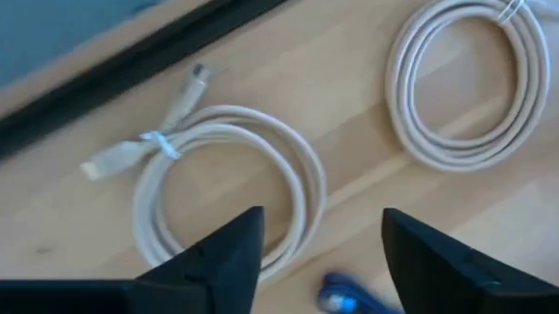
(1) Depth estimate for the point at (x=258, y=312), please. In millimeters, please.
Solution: about 267 millimeters
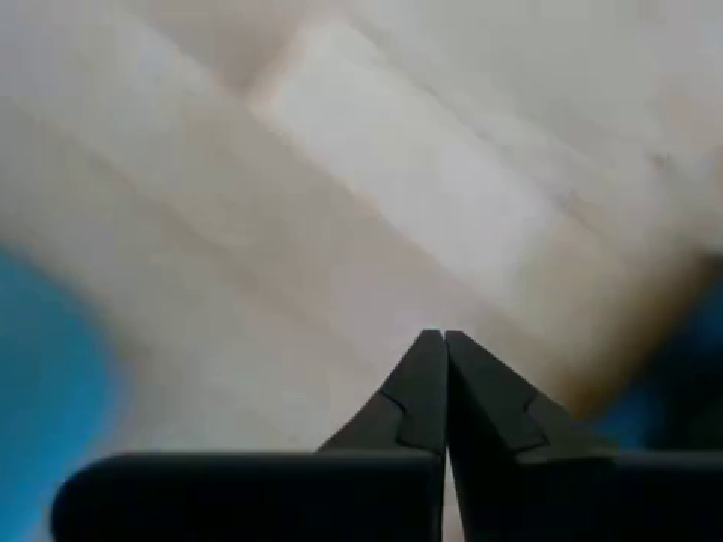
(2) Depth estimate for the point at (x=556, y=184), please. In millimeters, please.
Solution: about 180 millimeters
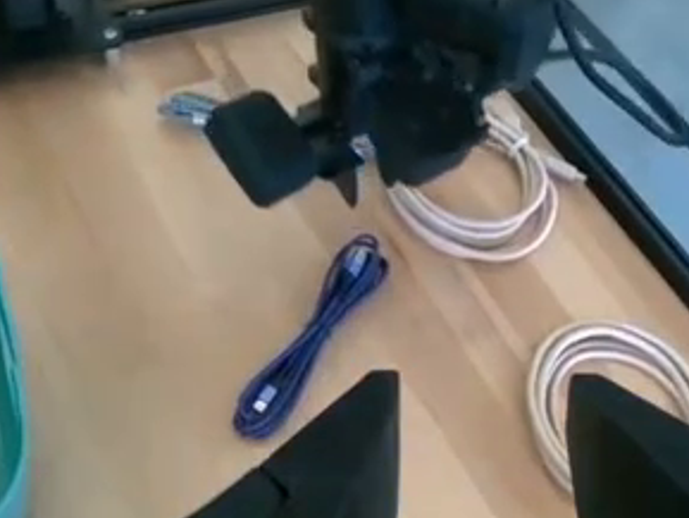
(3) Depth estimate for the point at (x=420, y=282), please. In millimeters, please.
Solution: about 564 millimeters
